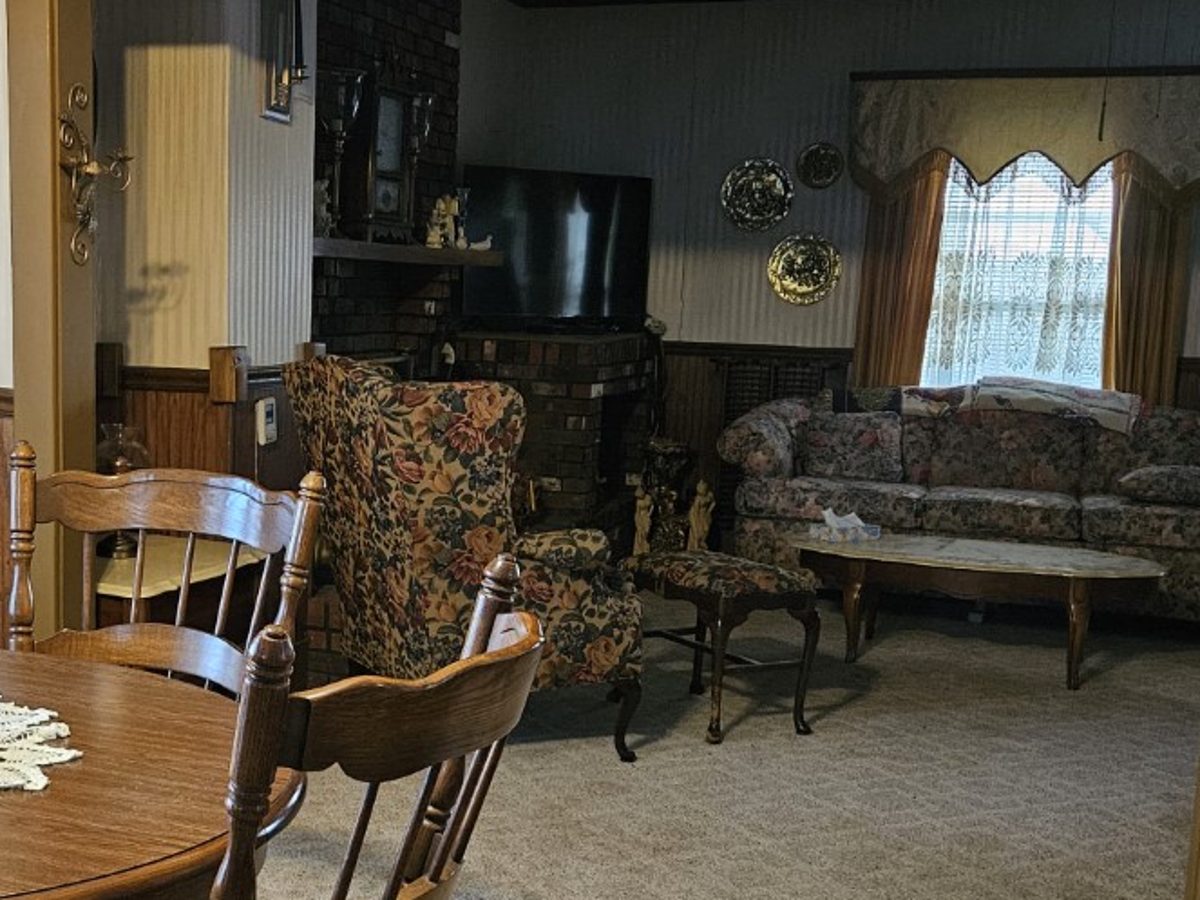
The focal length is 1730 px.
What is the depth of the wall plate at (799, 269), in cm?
771.0
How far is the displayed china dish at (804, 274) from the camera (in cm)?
771.0
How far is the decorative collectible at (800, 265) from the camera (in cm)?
771.0
